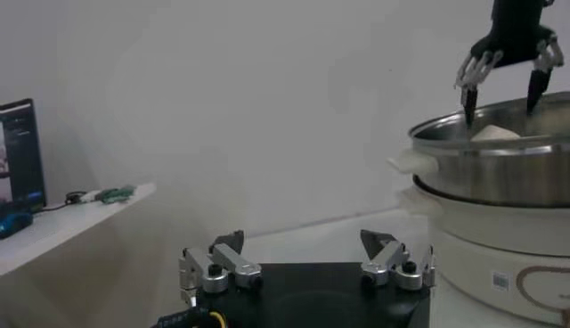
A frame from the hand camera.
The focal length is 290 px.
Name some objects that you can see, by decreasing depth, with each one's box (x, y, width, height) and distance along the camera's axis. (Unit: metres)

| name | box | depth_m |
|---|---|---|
| black computer monitor | [0, 99, 46, 116] | 0.649 |
| blue computer mouse | [0, 213, 33, 26] | 0.467 |
| white electric cooker | [390, 93, 180, 232] | 0.315 |
| stainless steel steamer pot | [389, 92, 181, 116] | 0.287 |

